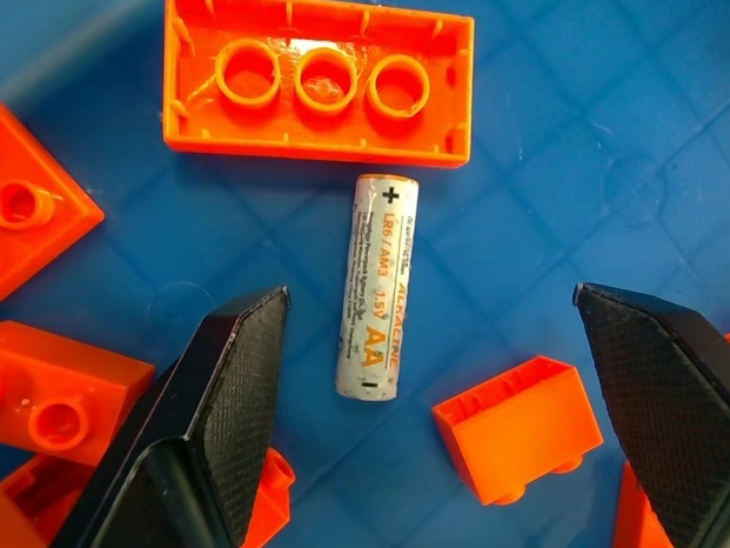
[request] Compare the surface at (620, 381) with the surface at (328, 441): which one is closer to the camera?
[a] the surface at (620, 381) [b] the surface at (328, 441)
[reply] a
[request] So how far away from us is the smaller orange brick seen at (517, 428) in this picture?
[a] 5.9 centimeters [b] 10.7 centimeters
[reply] b
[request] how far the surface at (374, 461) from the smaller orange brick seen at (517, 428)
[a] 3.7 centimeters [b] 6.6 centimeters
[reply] a
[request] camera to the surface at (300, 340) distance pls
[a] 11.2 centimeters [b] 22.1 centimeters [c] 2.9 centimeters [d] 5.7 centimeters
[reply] a
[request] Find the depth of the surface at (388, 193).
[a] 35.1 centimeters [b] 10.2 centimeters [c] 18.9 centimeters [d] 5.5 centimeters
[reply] b
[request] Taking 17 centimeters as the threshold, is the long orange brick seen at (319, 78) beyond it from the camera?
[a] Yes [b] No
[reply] b
